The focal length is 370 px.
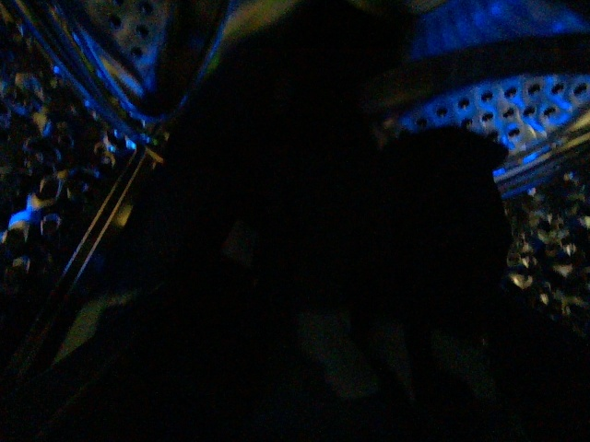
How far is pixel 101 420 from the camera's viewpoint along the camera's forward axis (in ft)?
0.21

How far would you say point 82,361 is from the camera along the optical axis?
6.7 cm

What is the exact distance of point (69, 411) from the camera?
0.06 m

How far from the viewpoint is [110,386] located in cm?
6.7

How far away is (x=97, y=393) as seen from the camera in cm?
6.4

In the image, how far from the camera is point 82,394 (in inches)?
2.43

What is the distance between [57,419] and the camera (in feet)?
0.18
